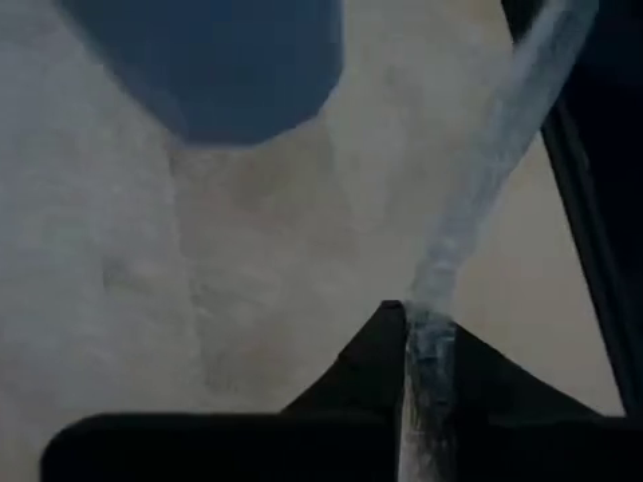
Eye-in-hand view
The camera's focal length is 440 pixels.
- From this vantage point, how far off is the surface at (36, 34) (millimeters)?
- Around 244 mm.
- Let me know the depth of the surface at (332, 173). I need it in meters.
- The surface at (332, 173) sits about 0.230 m away.
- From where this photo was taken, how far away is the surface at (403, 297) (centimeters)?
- It's 21.8 cm away.
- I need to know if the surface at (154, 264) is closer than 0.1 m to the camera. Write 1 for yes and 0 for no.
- 0
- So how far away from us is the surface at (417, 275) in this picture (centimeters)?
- The depth is 22.0 cm.
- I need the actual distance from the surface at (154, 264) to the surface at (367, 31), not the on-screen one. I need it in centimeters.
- That's roughly 17.1 cm.
